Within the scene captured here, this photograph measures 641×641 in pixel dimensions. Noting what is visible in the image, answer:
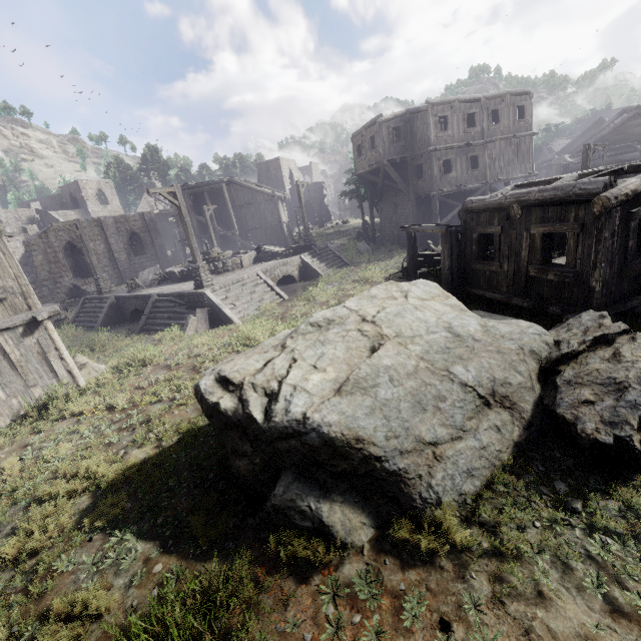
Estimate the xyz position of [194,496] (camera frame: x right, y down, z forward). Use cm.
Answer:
(-206, 288, 525)

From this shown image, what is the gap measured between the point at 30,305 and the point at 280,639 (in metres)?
10.8

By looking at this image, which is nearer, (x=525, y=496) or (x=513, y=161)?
(x=525, y=496)

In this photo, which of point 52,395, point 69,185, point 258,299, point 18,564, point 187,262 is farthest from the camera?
point 69,185

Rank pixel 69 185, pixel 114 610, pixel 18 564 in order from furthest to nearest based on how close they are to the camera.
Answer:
pixel 69 185
pixel 18 564
pixel 114 610

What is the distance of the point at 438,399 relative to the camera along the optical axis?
4957mm

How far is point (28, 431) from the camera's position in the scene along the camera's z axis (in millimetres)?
8391

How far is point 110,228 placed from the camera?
116 feet

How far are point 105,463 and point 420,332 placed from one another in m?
6.55

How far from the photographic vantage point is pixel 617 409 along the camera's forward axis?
4305mm

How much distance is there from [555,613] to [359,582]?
1.92 metres

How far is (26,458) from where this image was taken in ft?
24.0

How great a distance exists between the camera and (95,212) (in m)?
55.7

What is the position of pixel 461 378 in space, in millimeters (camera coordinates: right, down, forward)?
(2283, 934, 5199)

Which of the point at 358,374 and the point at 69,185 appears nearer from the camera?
the point at 358,374

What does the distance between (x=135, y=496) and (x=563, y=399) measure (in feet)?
23.5

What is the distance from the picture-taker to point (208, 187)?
118 ft

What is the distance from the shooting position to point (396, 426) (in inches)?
177

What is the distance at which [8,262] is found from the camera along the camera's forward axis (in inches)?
356

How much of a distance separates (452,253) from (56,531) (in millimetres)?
12626

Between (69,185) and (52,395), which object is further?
(69,185)

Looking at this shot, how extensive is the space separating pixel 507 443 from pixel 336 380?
2787 millimetres

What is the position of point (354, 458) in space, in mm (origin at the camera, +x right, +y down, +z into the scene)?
(440, 1808, 4207)
